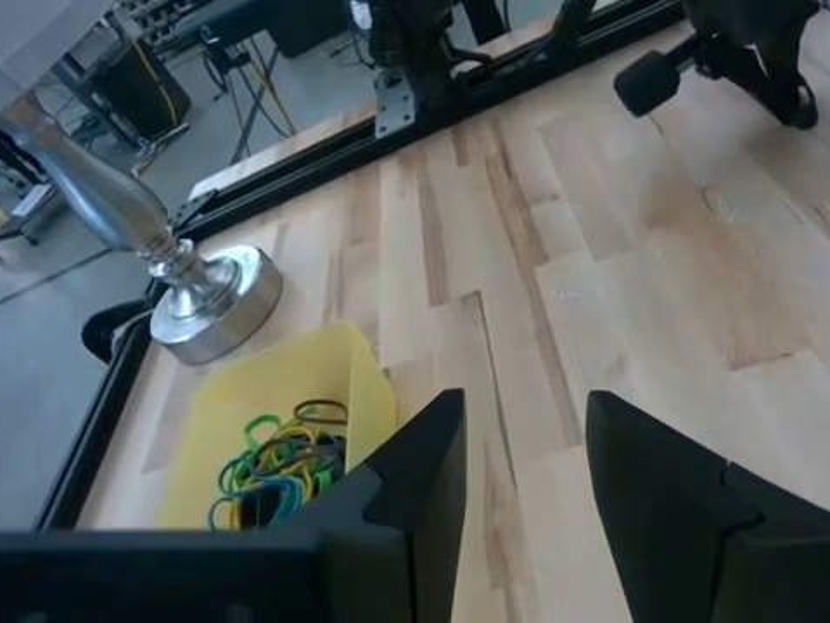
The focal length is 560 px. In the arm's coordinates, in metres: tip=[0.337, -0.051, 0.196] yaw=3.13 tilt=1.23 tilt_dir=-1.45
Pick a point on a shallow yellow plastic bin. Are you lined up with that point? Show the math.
Shallow yellow plastic bin: pixel (320, 366)
Spot straight below the gripper: below the picture
Gap right in the picture ~ -0.179 m
Gap up in the picture ~ 0.197 m
Picture right, in the arm's axes = (cos(yaw), sin(yaw)) = (cos(3.13), sin(3.13)) = (-1.000, 0.012)
Picture up, in the arm's axes = (-sin(yaw), cos(yaw)) = (-0.012, -1.000)
Move = gap right * picture right + gap up * picture up = -0.179 * (-1.000, 0.012) + 0.197 * (-0.012, -1.000) = (0.177, -0.199) m
Target = tip + move = (0.337, -0.051) + (0.177, -0.199) = (0.514, -0.250) m
Length of the move = sqrt(0.177**2 + (-0.199)**2) = 0.266 m
Lined up (within 0.02 m)? 0.266 >= 0.02, so no
